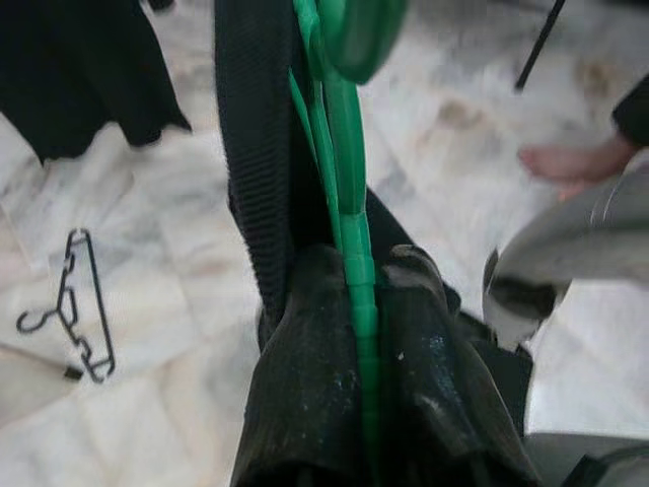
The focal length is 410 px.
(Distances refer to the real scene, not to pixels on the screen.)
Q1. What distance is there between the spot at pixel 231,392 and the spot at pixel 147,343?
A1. Somewhere around 0.209 m.

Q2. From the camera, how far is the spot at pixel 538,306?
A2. Roughly 0.405 m.

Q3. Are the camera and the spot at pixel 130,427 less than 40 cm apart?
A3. no

